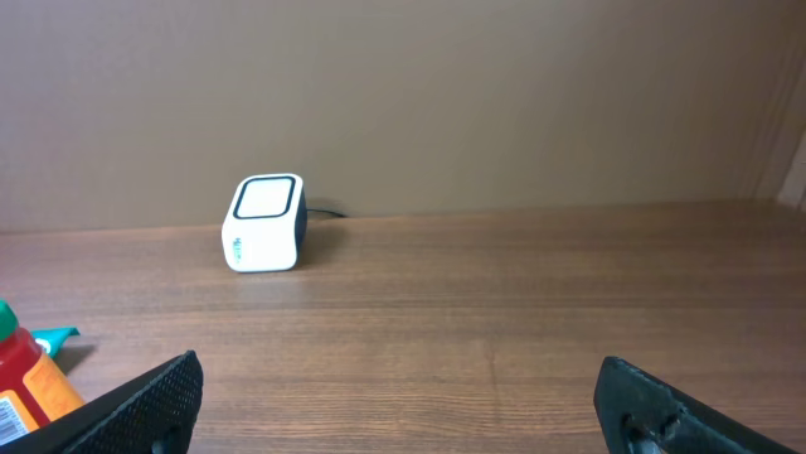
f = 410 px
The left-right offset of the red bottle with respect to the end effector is 18 cm left.
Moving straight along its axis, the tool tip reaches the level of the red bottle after 7 cm.
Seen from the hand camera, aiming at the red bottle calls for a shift down.
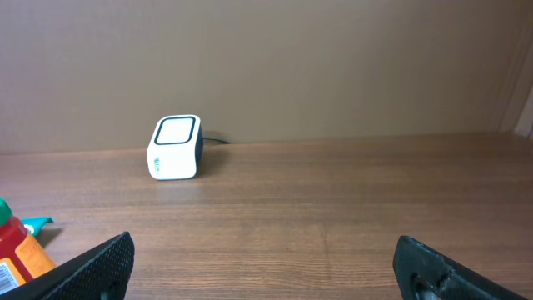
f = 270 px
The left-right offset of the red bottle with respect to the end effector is 18 cm left.
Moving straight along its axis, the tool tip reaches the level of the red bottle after 7 cm.
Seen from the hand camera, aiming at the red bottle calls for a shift down.
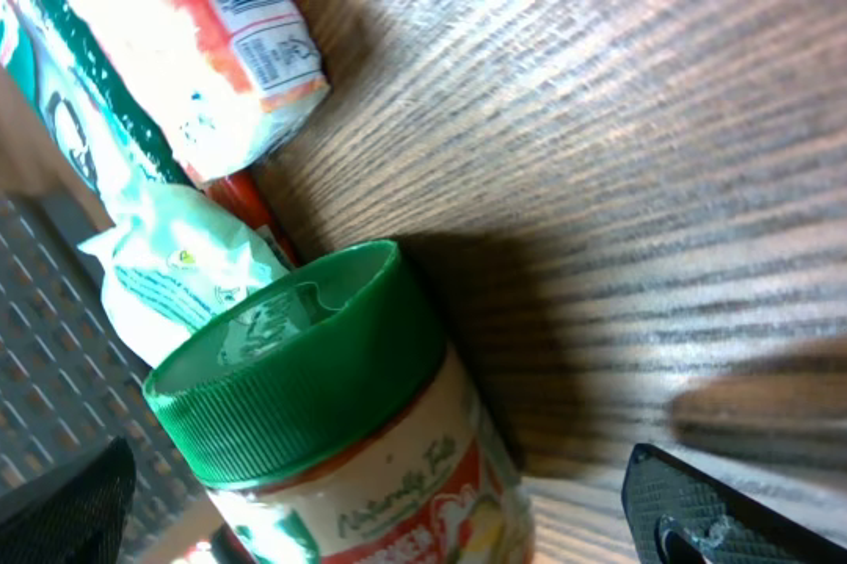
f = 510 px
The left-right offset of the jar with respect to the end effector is 1 cm left.
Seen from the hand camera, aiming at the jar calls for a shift up.
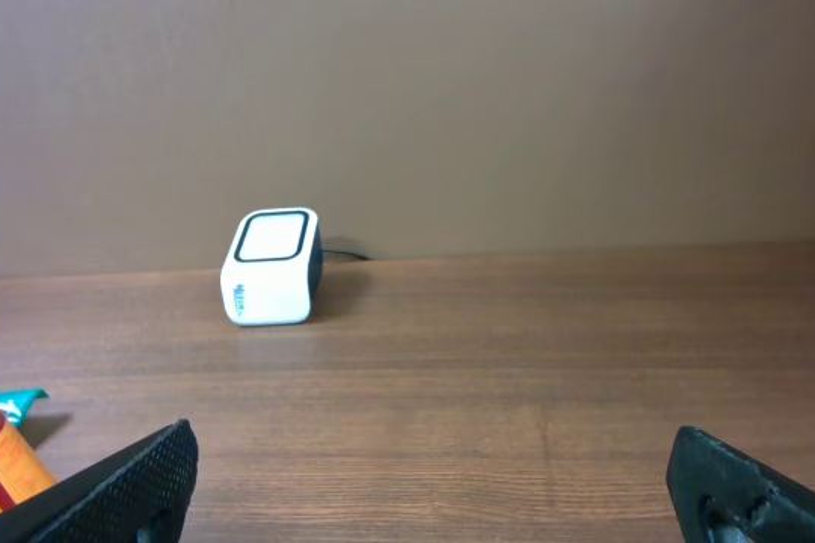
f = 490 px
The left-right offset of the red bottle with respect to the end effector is 18 cm left.
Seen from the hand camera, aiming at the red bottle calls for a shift down.
